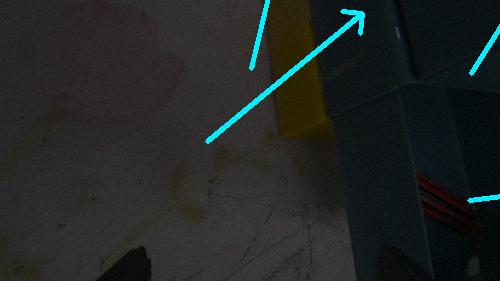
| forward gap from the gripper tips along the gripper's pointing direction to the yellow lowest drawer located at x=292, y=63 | 17 cm |
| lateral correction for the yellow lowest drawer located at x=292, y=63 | Right: 3 cm |
